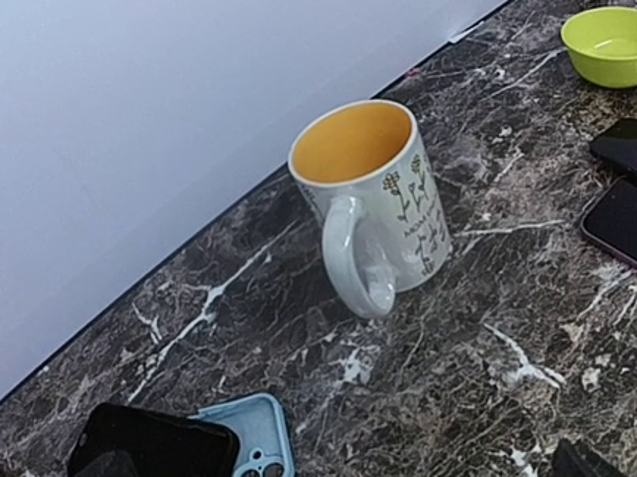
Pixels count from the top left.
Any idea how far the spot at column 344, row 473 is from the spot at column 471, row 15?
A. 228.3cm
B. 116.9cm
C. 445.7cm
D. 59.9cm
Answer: D.
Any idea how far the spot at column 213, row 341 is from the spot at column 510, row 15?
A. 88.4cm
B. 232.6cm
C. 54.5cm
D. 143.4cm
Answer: C.
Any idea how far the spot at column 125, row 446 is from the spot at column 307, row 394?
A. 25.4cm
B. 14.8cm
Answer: B.
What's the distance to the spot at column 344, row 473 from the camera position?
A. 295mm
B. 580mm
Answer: A.
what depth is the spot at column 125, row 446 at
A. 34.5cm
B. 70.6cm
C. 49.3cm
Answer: A.
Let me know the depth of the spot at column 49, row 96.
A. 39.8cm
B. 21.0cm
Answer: A.
